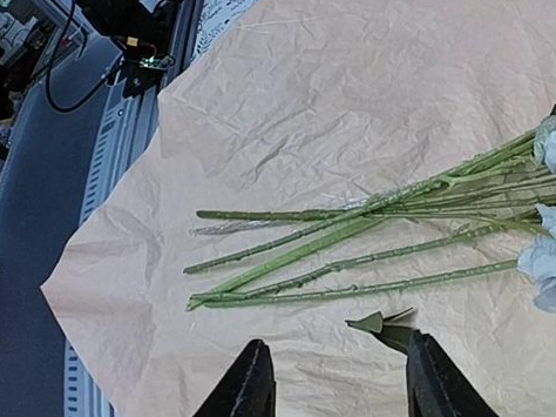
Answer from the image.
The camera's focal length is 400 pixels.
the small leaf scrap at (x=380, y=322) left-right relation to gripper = Right.
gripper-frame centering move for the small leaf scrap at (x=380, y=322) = Right by 1.0 inches and down by 3.5 inches.
